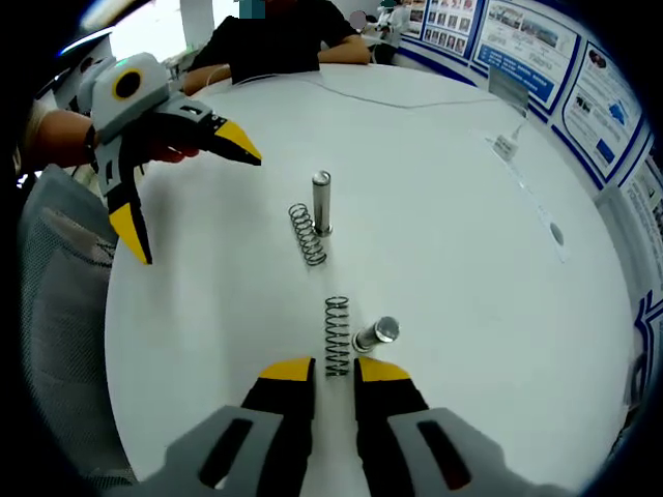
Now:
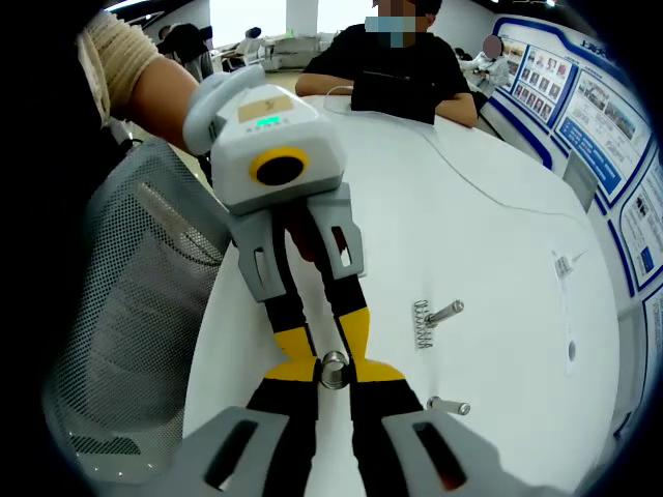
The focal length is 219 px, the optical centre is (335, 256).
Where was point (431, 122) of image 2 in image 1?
[316, 69]
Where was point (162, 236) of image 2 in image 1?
[71, 251]
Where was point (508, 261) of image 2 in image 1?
[425, 150]
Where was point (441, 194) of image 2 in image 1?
[324, 114]
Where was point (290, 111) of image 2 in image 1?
moved
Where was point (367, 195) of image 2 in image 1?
hidden
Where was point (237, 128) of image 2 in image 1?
moved
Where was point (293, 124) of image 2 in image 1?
moved
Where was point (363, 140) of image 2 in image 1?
[240, 103]
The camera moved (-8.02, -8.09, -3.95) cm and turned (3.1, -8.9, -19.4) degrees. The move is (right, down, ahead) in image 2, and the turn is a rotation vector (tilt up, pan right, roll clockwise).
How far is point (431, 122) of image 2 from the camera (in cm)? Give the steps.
In image 1: (316, 69)
Lens distortion: too large to triangulate
Depth ≈ 46.1 cm
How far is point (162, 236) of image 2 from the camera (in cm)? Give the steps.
In image 1: (71, 251)
Lens distortion: too large to triangulate
Depth ≈ 19.6 cm
